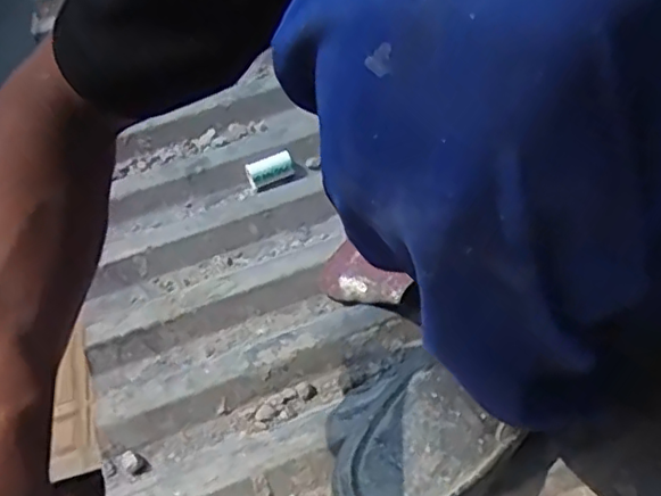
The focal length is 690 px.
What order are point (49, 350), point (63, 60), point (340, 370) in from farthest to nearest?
point (340, 370) > point (63, 60) > point (49, 350)

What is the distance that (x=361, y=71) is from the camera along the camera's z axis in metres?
0.186

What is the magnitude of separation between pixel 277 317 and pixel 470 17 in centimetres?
48.3

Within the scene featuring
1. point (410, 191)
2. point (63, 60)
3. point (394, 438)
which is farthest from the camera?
point (394, 438)

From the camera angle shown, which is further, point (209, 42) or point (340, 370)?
point (340, 370)

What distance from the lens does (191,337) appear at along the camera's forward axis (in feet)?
2.031

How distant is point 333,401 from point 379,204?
15.53 inches

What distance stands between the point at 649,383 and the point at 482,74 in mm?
426

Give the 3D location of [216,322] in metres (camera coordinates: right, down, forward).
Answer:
(-0.103, 0.067, 0.625)

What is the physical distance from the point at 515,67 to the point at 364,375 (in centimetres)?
44.6

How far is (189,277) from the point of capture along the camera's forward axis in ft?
2.184

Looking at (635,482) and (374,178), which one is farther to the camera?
(635,482)

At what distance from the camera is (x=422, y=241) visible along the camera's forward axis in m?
0.209

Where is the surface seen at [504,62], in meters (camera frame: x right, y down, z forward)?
(0.042, -0.045, 0.170)

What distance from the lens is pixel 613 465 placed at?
1.698 ft

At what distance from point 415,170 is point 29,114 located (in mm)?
213

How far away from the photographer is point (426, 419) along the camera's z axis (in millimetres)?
487

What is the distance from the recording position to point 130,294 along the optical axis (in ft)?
2.122

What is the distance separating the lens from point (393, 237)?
0.712ft

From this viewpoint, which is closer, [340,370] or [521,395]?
[521,395]

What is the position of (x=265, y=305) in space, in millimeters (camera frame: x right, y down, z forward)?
(-59, 52, 632)

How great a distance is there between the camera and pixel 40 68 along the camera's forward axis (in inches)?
13.02

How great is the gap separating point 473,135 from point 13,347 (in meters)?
0.195
